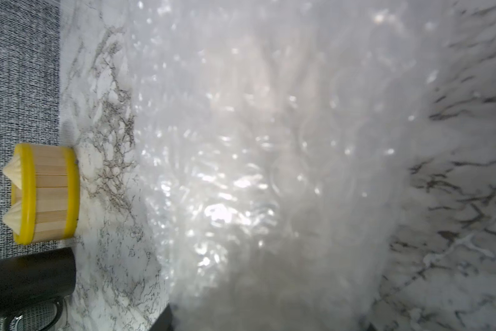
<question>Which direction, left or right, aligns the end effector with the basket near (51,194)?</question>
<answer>left</answer>
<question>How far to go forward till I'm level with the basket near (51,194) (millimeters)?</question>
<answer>226 mm</answer>
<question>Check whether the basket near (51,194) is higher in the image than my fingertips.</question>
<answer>yes</answer>
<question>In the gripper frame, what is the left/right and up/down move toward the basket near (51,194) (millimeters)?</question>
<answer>left: 339 mm, down: 80 mm</answer>
